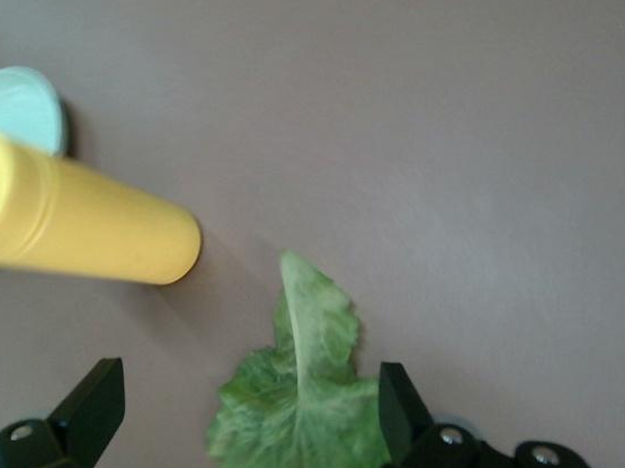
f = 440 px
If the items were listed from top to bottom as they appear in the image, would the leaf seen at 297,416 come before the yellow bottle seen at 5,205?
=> No.
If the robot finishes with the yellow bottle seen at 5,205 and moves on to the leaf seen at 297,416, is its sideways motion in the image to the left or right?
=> Right.
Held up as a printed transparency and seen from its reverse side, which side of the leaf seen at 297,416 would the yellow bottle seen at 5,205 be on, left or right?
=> Right.
